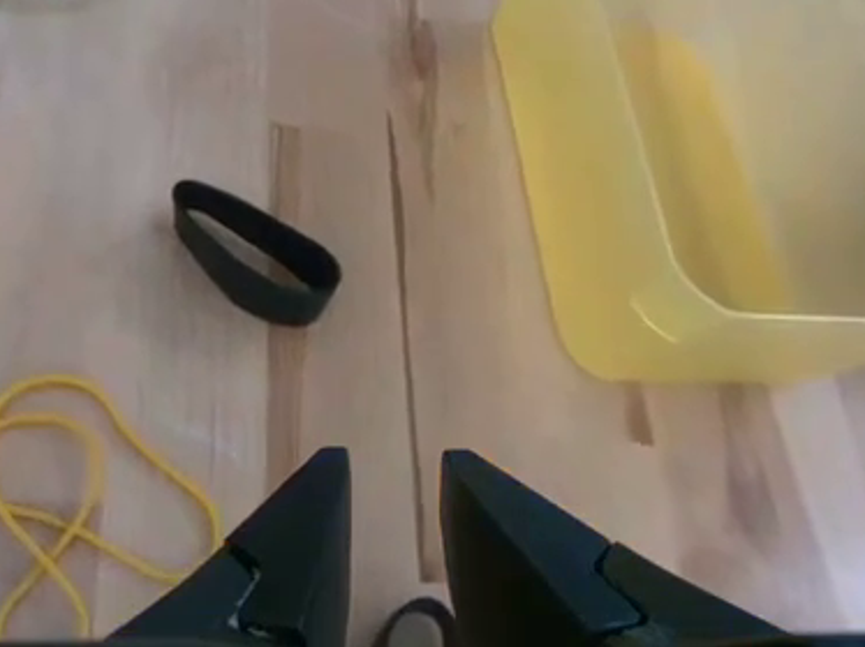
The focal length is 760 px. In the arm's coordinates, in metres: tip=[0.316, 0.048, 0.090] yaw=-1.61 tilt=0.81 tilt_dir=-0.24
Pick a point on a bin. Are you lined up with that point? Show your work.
Bin: at (762, 158)
Where the gripper would land if lowered straight down: (301, 590)
Error right in the picture ≈ 0.184 m
Error up in the picture ≈ 0.173 m
Picture right, in the arm's axes = (cos(yaw), sin(yaw)) = (cos(-1.61), sin(-1.61)) = (-0.039, -0.999)
Picture up, in the arm's axes = (-sin(yaw), cos(yaw)) = (0.999, -0.039)
Move = error right * picture right + error up * picture up = 0.184 * (-0.039, -0.999) + 0.173 * (0.999, -0.039) = (0.166, -0.191) m
Target = tip + move = (0.316, 0.048) + (0.166, -0.191) = (0.482, -0.143) m
Length of the move = sqrt(0.166^2 + (-0.191)^2) = 0.253 m
Lined up (within 0.02 m)? 0.253 >= 0.02, so no
